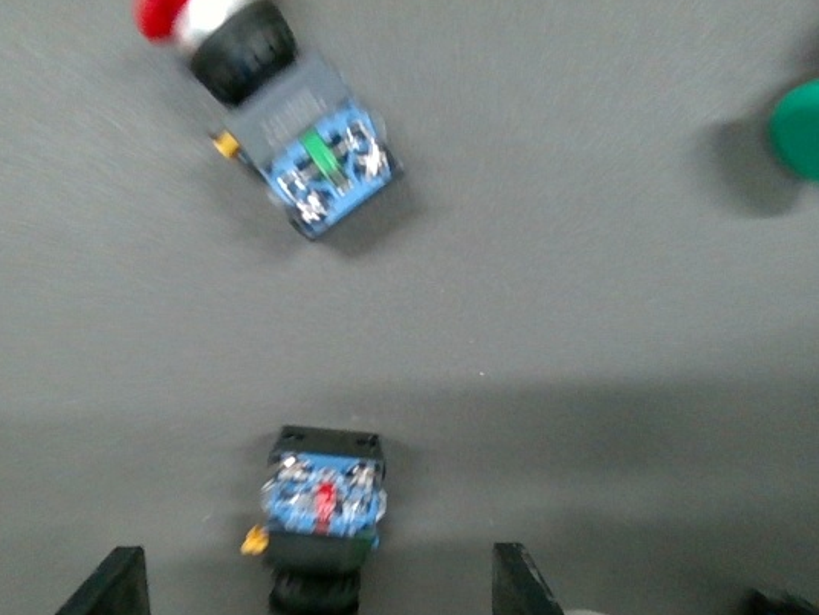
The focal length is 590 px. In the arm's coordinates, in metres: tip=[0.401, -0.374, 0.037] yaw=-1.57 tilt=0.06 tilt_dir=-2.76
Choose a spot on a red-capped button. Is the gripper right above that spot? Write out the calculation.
Red-capped button: at (312, 575)
Going straight down, the gripper lands at: (324, 556)
Error right in the picture ~ -0.003 m
Error up in the picture ~ -0.007 m
Picture right, in the arm's axes = (cos(yaw), sin(yaw)) = (cos(-1.57), sin(-1.57)) = (0.001, -1.000)
Picture up, in the arm's axes = (-sin(yaw), cos(yaw)) = (1.000, 0.001)
Move = error right * picture right + error up * picture up = -0.003 * (0.001, -1.000) + (-0.007) * (1.000, 0.001) = (-0.007, 0.003) m
Target = tip + move = (0.401, -0.374) + (-0.007, 0.003) = (0.394, -0.371) m
Length of the move = sqrt((-0.007)**2 + 0.003**2) = 0.008 m
Lined up (within 0.02 m)? 0.008 < 0.02, so yes
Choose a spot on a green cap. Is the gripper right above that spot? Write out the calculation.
Green cap: at (813, 124)
Going straight down, the gripper lands at: (324, 556)
Error right in the picture ~ 0.145 m
Error up in the picture ~ 0.125 m
Picture right, in the arm's axes = (cos(yaw), sin(yaw)) = (cos(-1.57), sin(-1.57)) = (0.001, -1.000)
Picture up, in the arm's axes = (-sin(yaw), cos(yaw)) = (1.000, 0.001)
Move = error right * picture right + error up * picture up = 0.145 * (0.001, -1.000) + 0.125 * (1.000, 0.001) = (0.125, -0.145) m
Target = tip + move = (0.401, -0.374) + (0.125, -0.145) = (0.526, -0.519) m
Length of the move = sqrt(0.125**2 + (-0.145)**2) = 0.191 m
Lined up (within 0.02 m)? 0.191 >= 0.02, so no
